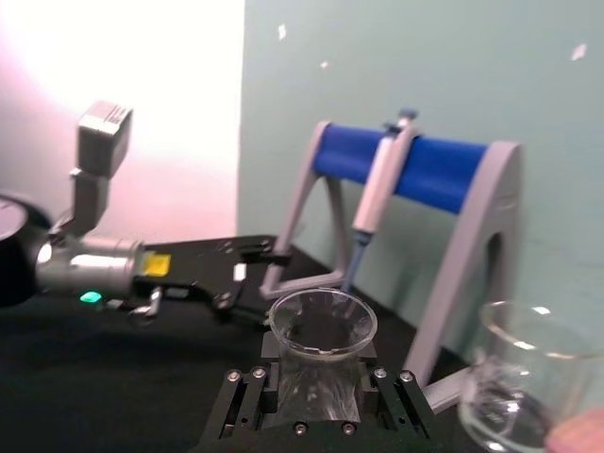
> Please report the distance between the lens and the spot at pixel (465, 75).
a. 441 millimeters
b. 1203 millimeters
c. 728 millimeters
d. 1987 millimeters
a. 441 millimeters
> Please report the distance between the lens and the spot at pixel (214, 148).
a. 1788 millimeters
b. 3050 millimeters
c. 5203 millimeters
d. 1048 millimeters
d. 1048 millimeters
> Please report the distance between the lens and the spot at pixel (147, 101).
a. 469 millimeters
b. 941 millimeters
b. 941 millimeters
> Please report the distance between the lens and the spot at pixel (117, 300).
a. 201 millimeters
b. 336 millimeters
b. 336 millimeters
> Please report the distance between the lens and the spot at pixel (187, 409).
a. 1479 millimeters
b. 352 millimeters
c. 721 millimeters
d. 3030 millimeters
b. 352 millimeters
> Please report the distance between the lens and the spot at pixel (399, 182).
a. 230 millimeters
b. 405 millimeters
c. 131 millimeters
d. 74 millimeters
b. 405 millimeters
